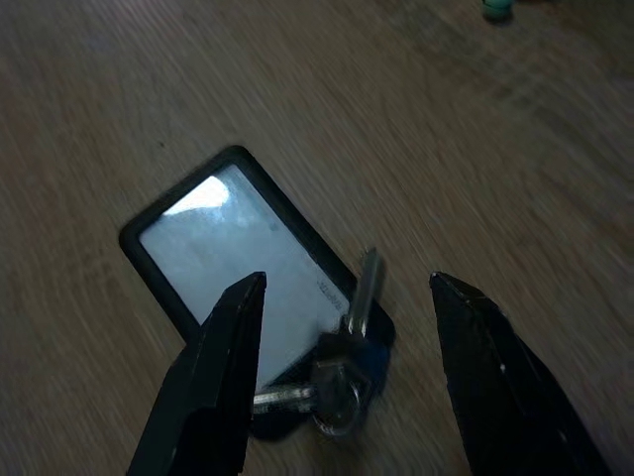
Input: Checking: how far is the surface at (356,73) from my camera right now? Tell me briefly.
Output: Looks like 18.4 cm.
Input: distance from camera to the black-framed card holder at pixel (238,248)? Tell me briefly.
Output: 16.6 cm from the camera.
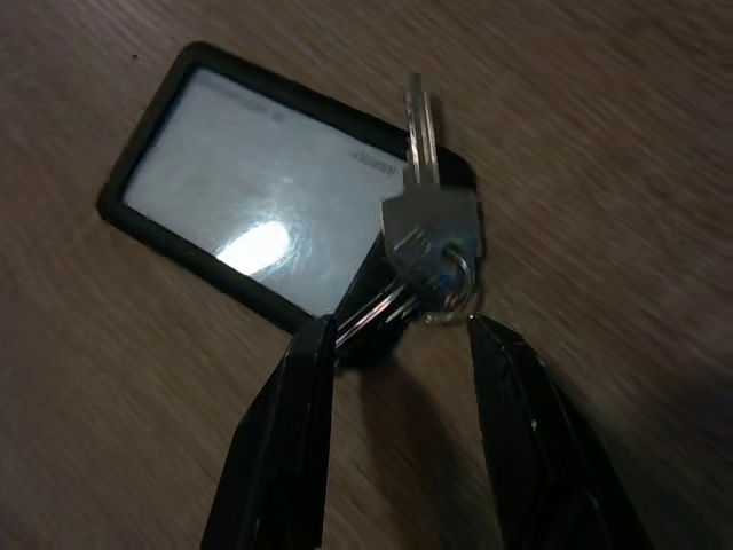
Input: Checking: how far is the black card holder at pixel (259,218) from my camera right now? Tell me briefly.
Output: Looks like 14.0 cm.
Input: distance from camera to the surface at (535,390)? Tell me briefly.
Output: 7.9 cm from the camera.
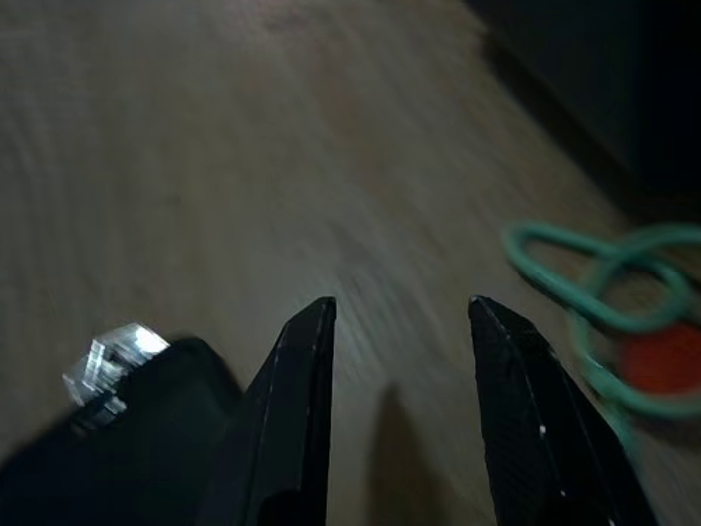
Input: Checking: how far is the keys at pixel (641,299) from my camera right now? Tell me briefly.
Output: Looks like 13.4 cm.
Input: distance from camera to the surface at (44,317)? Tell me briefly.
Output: 17.4 cm from the camera.
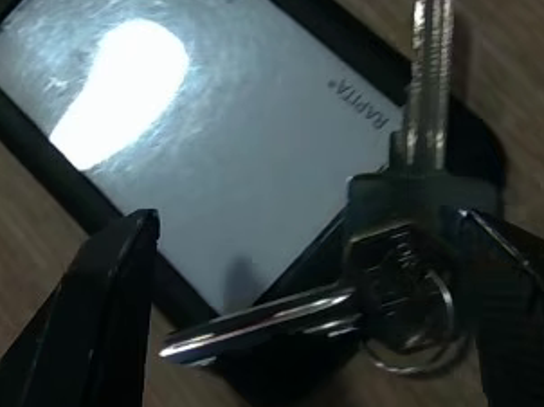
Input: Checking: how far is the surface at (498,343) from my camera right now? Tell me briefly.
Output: Looks like 9.3 cm.
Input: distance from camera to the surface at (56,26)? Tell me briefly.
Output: 15.5 cm from the camera.
